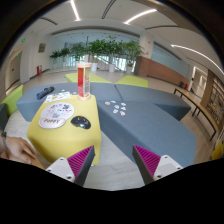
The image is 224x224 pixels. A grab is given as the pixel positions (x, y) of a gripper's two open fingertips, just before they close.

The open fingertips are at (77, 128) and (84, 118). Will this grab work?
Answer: Yes

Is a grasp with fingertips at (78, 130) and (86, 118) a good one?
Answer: Yes

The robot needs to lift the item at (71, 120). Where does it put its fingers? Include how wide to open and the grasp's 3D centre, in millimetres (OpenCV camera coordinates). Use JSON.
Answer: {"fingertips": [[75, 129], [89, 120]], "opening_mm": 90, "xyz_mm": [-137, 60, 390]}

